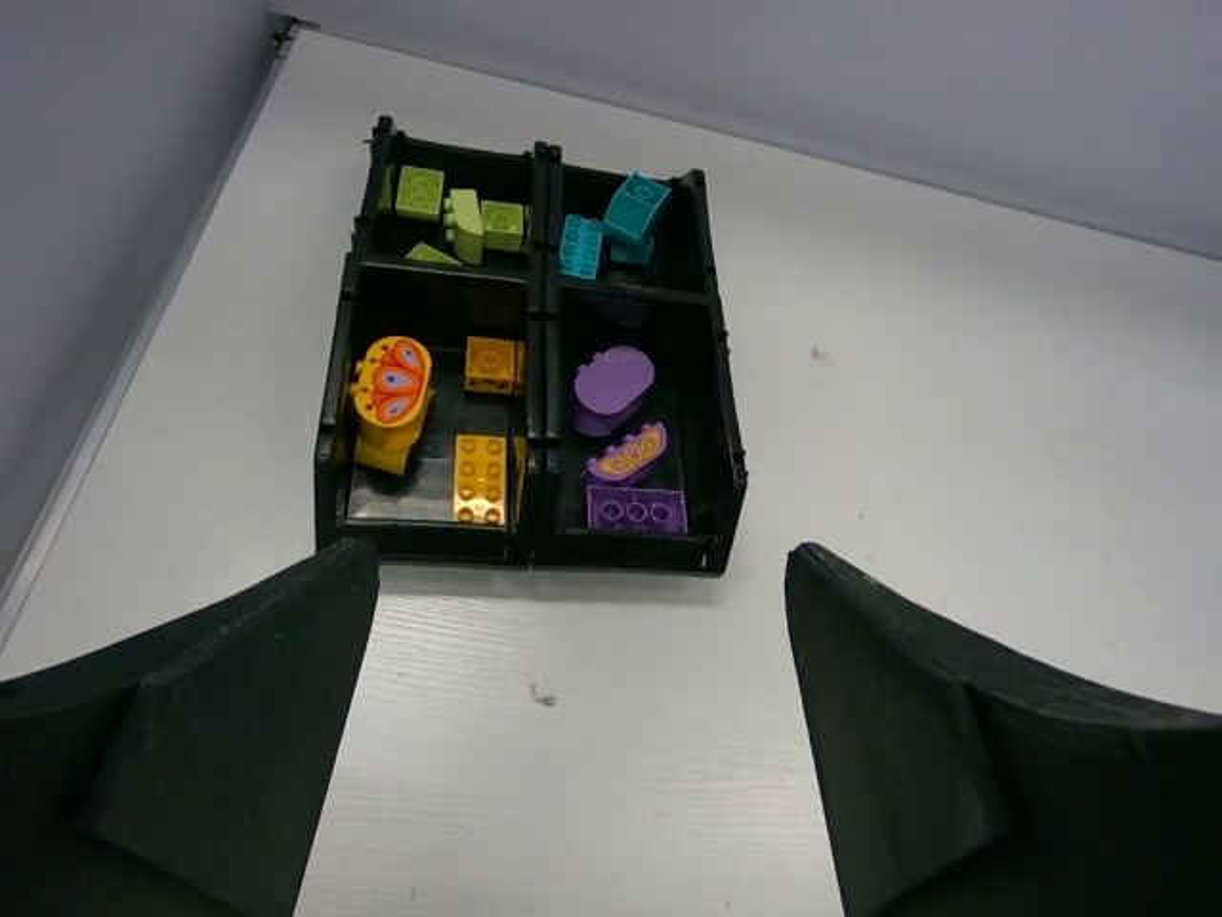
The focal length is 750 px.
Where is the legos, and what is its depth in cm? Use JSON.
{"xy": [482, 474], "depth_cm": 45.9}
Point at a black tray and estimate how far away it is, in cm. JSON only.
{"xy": [539, 554], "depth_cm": 43.2}
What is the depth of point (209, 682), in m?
0.09
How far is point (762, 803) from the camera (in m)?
0.43
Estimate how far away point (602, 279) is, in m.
0.59
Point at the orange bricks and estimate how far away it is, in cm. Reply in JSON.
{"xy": [493, 363], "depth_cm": 50.1}
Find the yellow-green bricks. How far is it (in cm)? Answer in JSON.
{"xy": [459, 207], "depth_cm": 55.1}
